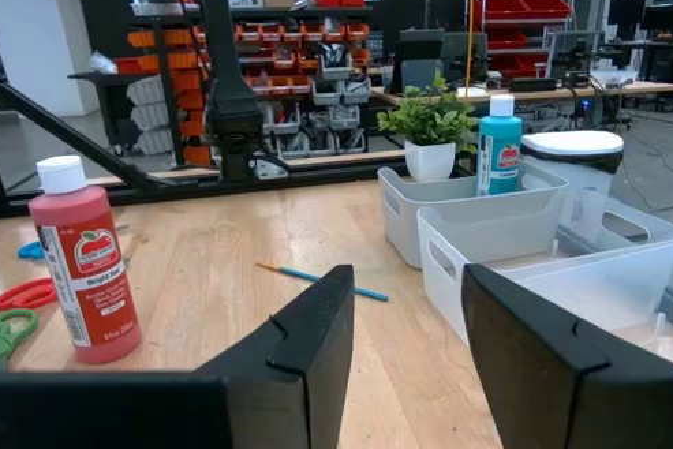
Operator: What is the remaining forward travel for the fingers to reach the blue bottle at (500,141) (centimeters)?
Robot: Approx. 42.1 cm
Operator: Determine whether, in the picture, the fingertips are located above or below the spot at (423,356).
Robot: Above
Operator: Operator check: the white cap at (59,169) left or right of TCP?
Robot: Left
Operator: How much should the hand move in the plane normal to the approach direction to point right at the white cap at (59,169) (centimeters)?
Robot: Left by 22.4 cm, down by 2.6 cm
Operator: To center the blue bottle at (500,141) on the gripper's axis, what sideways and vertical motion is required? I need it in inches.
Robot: Right by 5.9 in, down by 2.0 in
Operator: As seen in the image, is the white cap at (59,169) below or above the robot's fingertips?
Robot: Above
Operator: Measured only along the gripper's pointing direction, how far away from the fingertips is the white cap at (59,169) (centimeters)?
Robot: Approx. 20.0 cm
